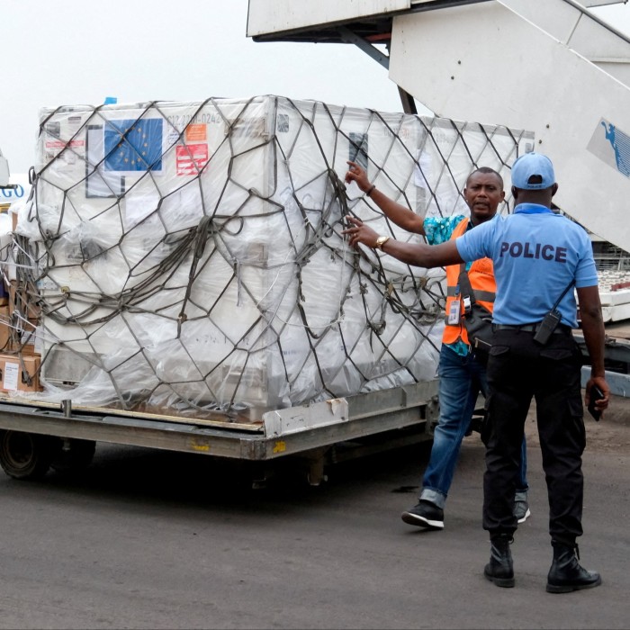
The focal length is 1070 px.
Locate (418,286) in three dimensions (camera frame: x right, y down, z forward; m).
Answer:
(0.69, -0.19, 7.18)

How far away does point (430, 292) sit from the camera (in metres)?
7.32

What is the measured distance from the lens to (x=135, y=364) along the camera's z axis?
21.7ft

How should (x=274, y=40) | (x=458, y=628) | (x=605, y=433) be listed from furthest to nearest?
(x=274, y=40), (x=605, y=433), (x=458, y=628)

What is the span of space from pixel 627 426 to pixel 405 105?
4987mm

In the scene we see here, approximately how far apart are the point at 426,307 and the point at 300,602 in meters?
2.92

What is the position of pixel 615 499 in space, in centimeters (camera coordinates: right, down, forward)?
(188, 115, 671)

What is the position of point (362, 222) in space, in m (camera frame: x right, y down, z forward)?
(0.27, -0.52, 6.06)

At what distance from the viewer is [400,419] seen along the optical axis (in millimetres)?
7000

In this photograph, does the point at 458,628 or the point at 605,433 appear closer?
the point at 458,628

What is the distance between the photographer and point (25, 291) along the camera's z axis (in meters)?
7.25

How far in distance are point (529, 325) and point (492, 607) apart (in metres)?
1.26

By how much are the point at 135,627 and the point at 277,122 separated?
2891 mm

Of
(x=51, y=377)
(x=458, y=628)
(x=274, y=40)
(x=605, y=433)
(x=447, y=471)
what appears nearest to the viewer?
(x=458, y=628)

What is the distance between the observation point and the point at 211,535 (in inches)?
235

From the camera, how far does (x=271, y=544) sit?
5.76 metres

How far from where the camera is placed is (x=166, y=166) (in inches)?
253

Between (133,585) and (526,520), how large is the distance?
7.72ft

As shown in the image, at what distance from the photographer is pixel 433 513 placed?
19.5ft

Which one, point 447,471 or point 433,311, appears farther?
point 433,311

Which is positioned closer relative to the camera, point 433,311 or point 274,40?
point 433,311

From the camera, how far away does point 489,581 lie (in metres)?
5.07

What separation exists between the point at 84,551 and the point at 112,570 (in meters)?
0.41
